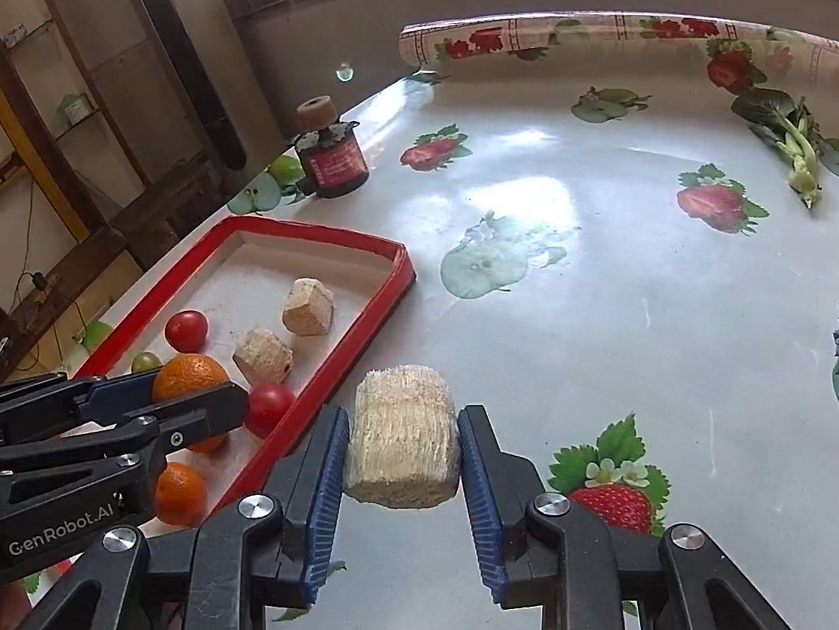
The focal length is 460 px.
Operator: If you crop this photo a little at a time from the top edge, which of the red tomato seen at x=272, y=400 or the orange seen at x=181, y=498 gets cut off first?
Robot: the red tomato
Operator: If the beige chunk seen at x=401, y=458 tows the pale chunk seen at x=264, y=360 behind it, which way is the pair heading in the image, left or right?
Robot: right
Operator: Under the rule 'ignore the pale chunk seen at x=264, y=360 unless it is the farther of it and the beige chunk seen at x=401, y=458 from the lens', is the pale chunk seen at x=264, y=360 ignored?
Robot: no
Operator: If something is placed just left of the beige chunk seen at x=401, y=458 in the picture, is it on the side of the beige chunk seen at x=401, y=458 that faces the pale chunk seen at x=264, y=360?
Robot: yes
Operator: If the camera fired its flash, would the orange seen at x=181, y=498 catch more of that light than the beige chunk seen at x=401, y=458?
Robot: no
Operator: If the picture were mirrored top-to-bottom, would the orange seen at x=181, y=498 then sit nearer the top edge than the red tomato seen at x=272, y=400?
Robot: yes
